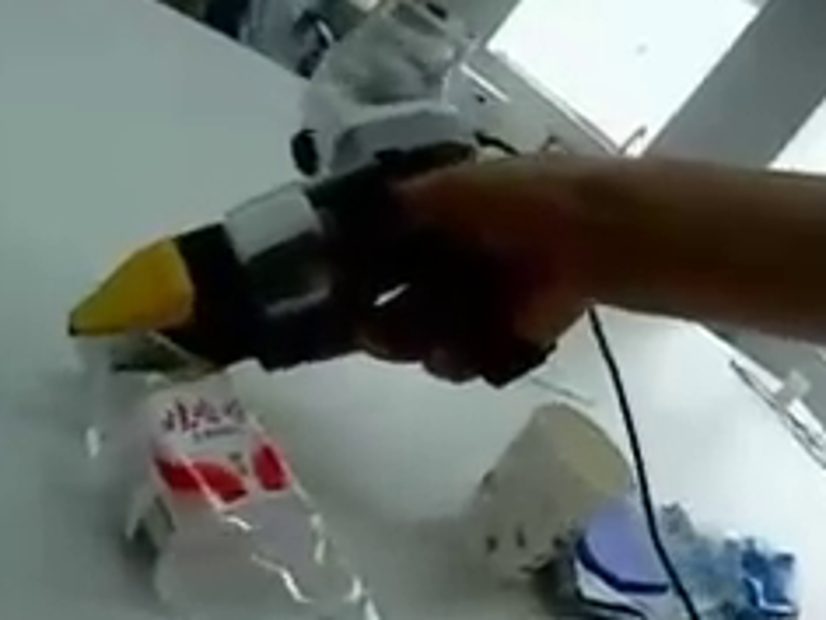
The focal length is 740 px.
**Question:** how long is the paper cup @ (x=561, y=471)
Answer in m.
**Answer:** ~0.087 m

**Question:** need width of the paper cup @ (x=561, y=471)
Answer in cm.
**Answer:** ~5.1 cm

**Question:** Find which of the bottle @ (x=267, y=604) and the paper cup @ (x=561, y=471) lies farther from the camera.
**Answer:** The paper cup

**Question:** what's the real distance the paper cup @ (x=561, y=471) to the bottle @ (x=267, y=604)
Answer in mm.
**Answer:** ~169 mm

